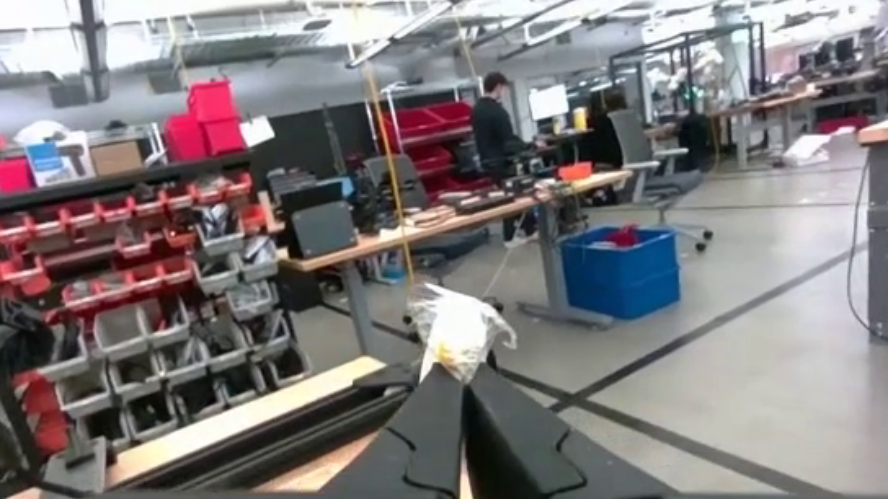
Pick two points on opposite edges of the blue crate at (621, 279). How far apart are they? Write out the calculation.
Actual size ~ 58.9 cm
Edges: (565, 273), (678, 273)
Size in pixels = 678 - 565 = 113 px
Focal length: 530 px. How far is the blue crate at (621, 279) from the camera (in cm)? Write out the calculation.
Distance = focal length * actual size / size in pixels = 530 * 58.9 / 113 = 276.3 cm
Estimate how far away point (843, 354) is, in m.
2.021
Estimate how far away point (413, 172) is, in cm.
299.4
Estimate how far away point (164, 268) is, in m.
1.884
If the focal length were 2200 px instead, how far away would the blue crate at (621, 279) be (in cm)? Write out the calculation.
Distance = focal length * actual size / size in pixels = 2200 * 58.9 / 113 = 1146.7 cm
